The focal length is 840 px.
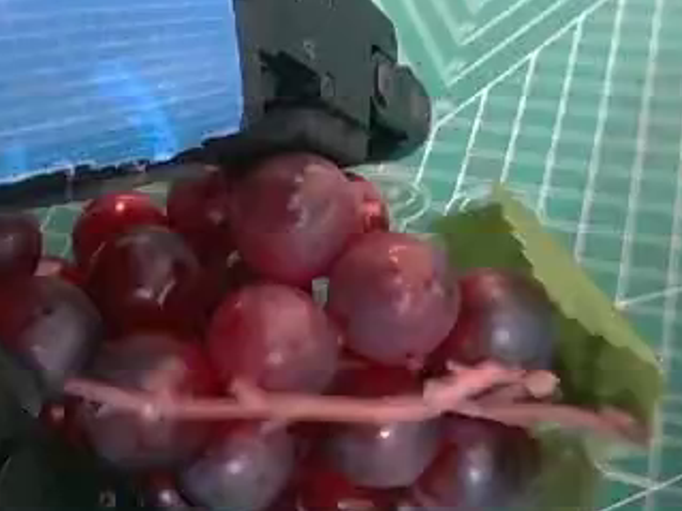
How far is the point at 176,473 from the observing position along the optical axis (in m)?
0.112

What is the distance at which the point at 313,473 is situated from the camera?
0.118 metres

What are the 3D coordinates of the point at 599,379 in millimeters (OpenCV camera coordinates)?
(37, 18, 125)

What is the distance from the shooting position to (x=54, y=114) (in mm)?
69

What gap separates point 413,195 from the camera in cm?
20.7

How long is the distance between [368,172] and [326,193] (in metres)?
0.099

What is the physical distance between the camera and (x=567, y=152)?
21.4 cm

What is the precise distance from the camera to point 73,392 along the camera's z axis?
10.8 centimetres

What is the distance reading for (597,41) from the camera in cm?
24.4

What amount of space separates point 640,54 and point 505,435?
5.95 inches

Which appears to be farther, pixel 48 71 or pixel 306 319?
pixel 306 319

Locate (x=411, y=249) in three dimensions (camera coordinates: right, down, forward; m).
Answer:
(0.009, -0.001, 0.115)

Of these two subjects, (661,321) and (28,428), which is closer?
(28,428)

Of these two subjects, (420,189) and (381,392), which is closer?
(381,392)

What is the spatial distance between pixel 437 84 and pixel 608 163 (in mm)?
51

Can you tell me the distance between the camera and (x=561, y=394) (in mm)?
126

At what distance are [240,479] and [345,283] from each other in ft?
0.099

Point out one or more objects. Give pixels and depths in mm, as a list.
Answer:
- green leaf (574, 349): 125 mm
